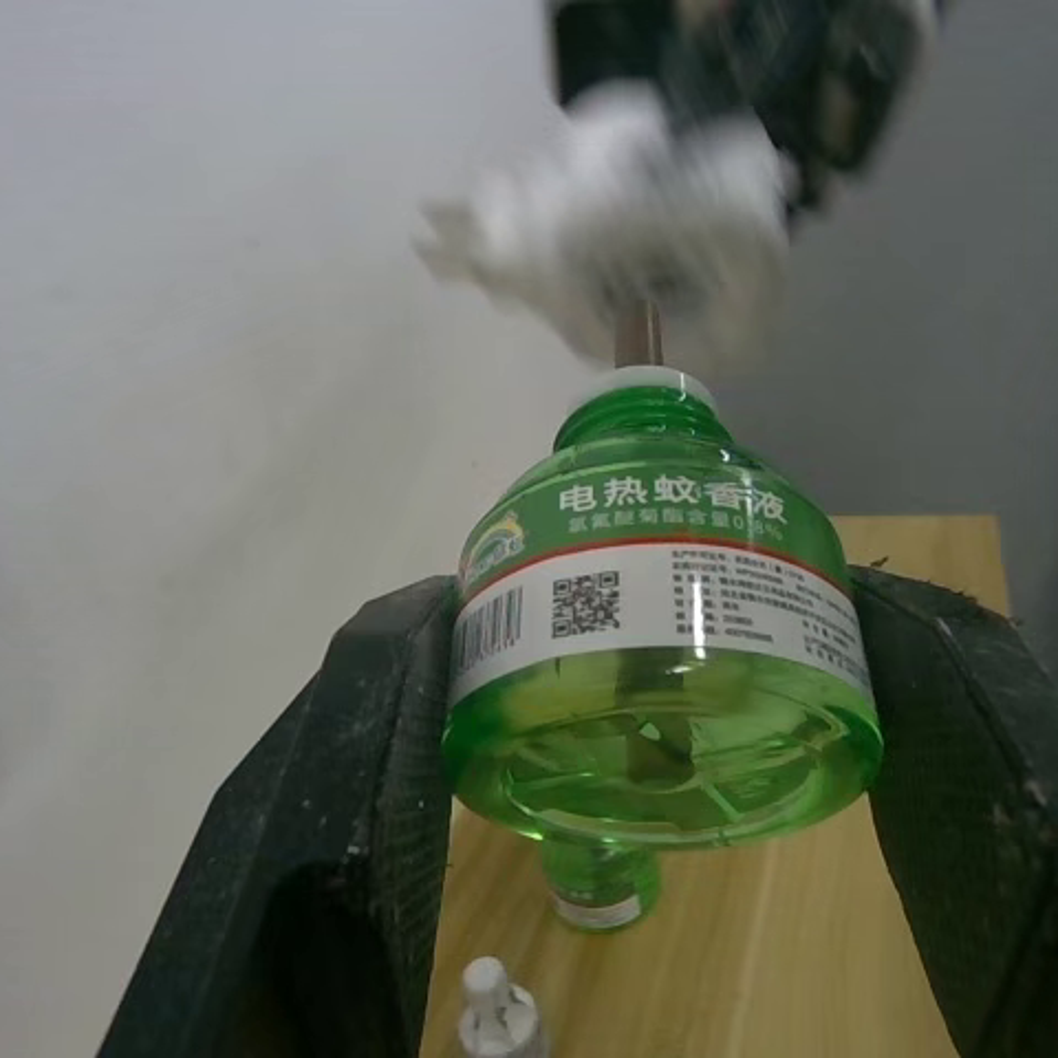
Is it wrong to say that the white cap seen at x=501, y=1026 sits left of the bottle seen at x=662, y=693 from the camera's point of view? No.
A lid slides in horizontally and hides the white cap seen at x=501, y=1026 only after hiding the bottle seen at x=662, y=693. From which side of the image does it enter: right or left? Right.
